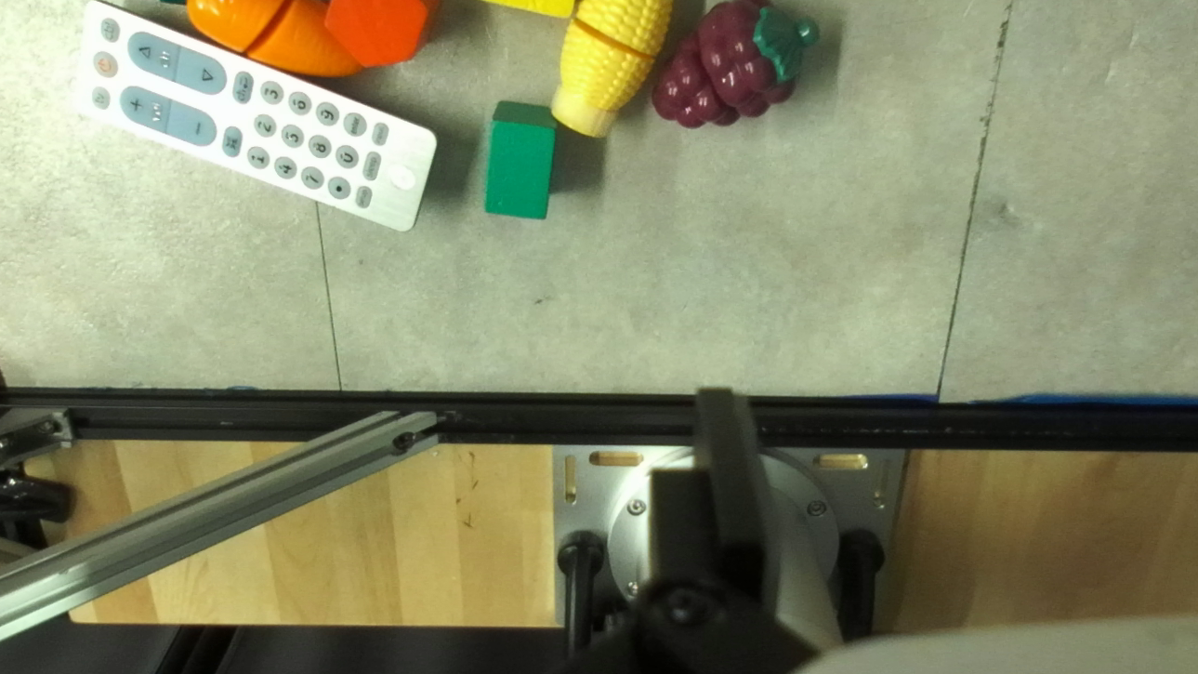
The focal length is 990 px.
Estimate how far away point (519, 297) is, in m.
0.486
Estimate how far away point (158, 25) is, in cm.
40.4
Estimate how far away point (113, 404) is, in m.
0.502
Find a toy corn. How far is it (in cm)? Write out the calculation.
Position in the image: (613, 43)
Endpoints: (575, 17), (655, 56)
Apparent size = √((655 - 575)² + (56 - 17)²) = 89 px
Real size ≈ 3.5 cm
Distance from the camera = focal length · real size / apparent size = 990 · 3.5 / 89 = 38.9 cm
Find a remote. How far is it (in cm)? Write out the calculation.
Position in the image: (198, 99)
Endpoints: (83, 54), (425, 185)
Apparent size = √((425 - 83)² + (185 - 54)²) = 366 px
Real size ≈ 14.9 cm
Distance from the camera = focal length · real size / apparent size = 990 · 14.9 / 366 = 40.3 cm
